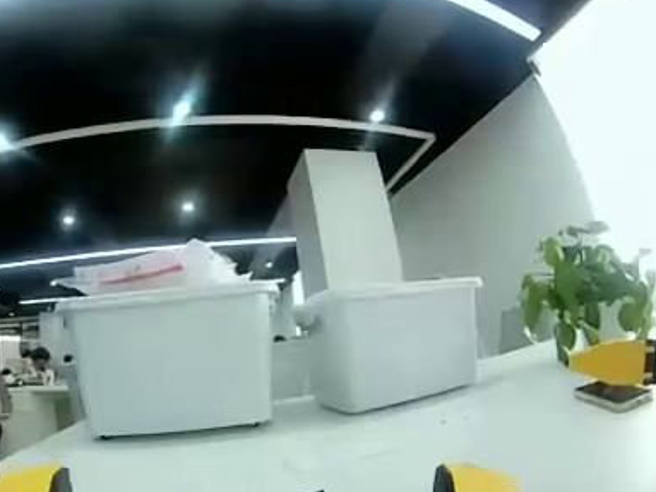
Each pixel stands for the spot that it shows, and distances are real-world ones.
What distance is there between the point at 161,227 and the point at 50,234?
1.580 m

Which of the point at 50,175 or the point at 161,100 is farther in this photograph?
the point at 50,175

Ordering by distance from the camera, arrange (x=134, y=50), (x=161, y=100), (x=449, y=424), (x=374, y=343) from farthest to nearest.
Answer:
(x=161, y=100)
(x=134, y=50)
(x=374, y=343)
(x=449, y=424)

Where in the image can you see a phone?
[617,393]

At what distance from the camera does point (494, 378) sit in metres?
0.768

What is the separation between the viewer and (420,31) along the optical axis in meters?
2.295

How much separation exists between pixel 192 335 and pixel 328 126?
2.768 metres

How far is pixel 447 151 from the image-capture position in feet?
12.018

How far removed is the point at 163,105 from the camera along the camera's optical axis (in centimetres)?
260.8

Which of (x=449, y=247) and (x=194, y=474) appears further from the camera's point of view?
(x=449, y=247)

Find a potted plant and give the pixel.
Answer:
(590, 290)

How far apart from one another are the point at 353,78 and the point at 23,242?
461.3 centimetres

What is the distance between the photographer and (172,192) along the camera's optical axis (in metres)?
3.841

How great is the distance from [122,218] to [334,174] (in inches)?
107.72

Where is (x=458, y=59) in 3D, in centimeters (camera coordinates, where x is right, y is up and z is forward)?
(113.0, 153.9, 256.4)

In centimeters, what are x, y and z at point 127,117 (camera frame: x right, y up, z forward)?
(-161.7, 115.4, 258.9)

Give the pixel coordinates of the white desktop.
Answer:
(206, 487)

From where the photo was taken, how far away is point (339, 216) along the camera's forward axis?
10.190 ft

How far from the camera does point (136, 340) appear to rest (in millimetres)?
554

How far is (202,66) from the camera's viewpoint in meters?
2.354
